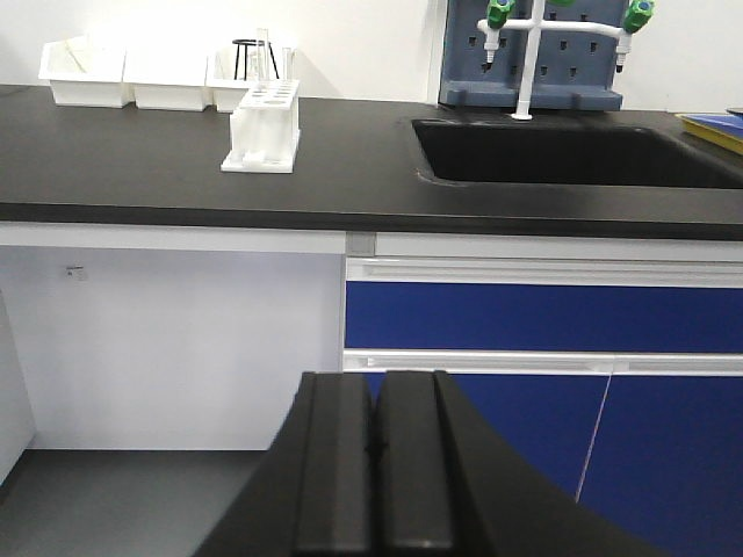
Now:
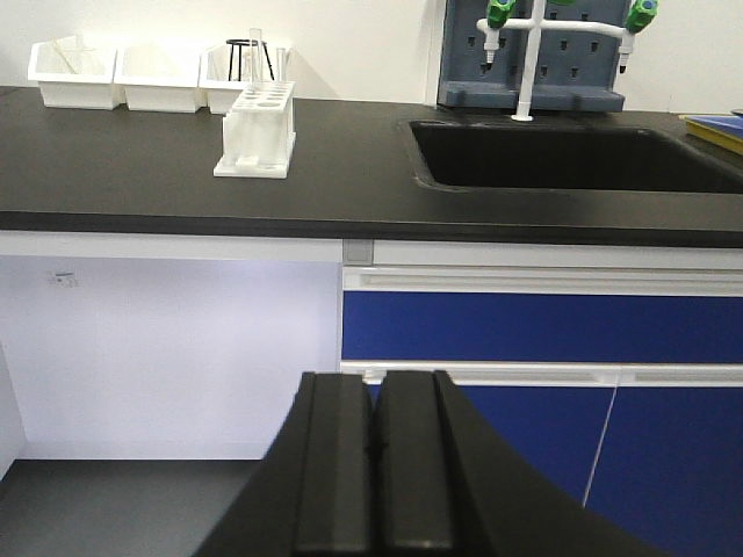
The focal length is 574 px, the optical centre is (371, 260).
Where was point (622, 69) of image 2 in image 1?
[619, 68]
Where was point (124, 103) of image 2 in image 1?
[133, 102]
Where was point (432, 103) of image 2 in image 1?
[433, 102]
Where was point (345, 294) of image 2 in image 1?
[348, 284]
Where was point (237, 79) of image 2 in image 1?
[243, 78]
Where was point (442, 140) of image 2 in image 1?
[443, 138]
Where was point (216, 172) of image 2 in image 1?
[224, 167]
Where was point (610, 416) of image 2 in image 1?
[604, 403]
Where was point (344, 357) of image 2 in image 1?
[347, 346]
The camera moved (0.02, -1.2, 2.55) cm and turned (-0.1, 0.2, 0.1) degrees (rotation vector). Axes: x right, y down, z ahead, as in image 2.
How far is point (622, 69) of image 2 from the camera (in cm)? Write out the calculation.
Same point in image 1: (619, 68)
Lens distortion: small
Corrected for the turn = (619, 68) rotated by (0.1, -0.2, -0.1) degrees = (616, 67)
Disparity in x = 616 − 622 = -6 px, too small to triangulate
Depth by eye ≈ 104.1 cm
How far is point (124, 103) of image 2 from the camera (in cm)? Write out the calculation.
Same point in image 1: (133, 102)
Lens distortion: small
Corrected for the turn = (133, 102) rotated by (0.1, -0.2, -0.1) degrees = (130, 101)
Disparity in x = 130 − 124 = 6 px, too small to triangulate
Depth by eye ≈ 117.0 cm
